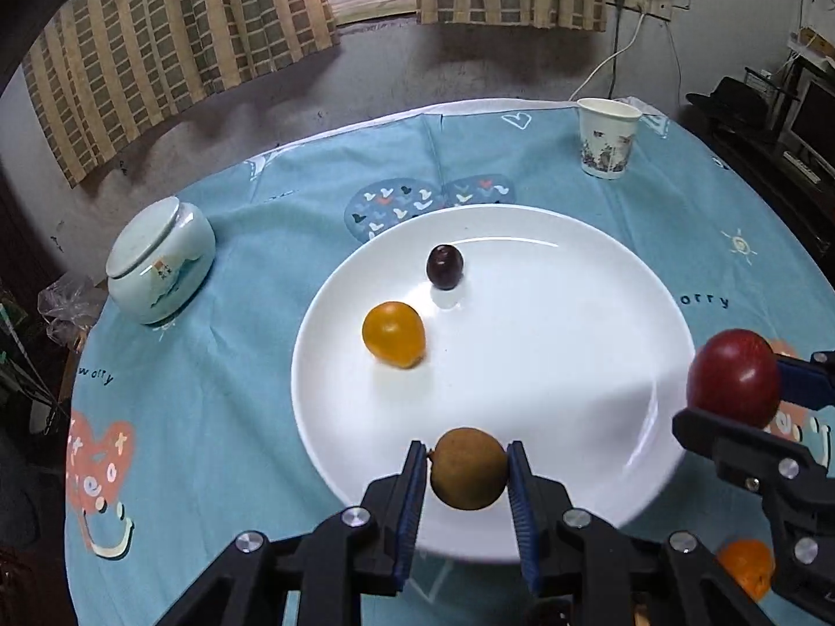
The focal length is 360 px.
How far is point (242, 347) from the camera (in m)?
0.245
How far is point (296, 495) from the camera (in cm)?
19.1
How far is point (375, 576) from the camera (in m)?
0.063
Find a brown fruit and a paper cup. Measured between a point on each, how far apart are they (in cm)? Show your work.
Brown fruit: at (469, 461), depth ≈ 10.6 cm
Paper cup: at (608, 123), depth ≈ 28.0 cm
Offset across the image ≈ 30.5 cm
Depth offset = 28.0 − 10.6 = 17.4 cm
Distance = √(offset across the image² + depth offset²) = √(30.5² + 17.4²) = 35.1 cm
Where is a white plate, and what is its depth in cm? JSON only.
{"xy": [559, 346], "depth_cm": 23.3}
